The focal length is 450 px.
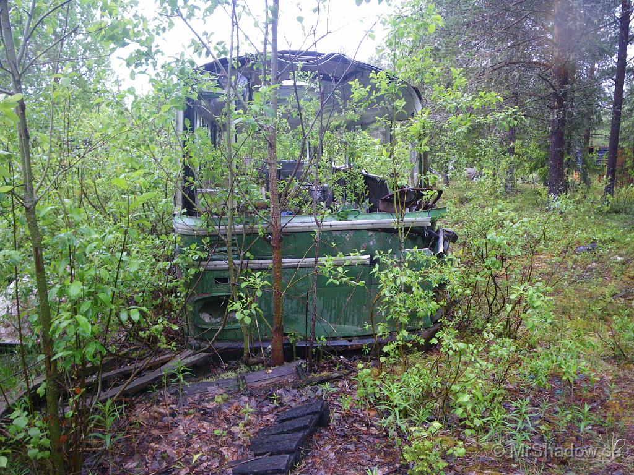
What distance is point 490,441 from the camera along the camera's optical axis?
3350mm

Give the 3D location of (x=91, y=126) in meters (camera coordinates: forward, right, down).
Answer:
(6.54, -3.26, -1.61)

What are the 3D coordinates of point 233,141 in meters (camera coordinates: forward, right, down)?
(4.89, -0.91, -1.04)

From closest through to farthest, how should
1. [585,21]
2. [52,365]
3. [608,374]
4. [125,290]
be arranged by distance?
[52,365], [125,290], [608,374], [585,21]

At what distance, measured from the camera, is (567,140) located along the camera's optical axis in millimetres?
14523

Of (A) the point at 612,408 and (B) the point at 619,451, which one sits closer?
(B) the point at 619,451

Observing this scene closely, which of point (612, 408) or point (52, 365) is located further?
point (612, 408)

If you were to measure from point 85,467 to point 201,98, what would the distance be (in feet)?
10.7

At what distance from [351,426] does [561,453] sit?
153 centimetres

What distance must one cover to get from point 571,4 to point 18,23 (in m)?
11.0

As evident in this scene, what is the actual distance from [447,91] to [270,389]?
3.36 meters

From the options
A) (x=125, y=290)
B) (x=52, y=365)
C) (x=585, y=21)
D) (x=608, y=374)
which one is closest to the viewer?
(x=52, y=365)

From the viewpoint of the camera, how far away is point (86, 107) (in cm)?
995

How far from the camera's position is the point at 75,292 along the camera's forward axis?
2336 mm

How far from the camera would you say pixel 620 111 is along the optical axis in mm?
12914

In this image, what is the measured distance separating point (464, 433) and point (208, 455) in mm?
1985

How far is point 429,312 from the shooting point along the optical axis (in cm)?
391

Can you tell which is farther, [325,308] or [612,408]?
[325,308]

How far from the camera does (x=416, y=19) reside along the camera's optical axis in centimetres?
414

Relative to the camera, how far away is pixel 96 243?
250 centimetres

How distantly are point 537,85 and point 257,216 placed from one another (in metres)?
11.6

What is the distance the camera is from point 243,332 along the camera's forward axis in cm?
478

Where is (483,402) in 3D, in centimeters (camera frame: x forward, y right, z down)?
(325, 120, 119)
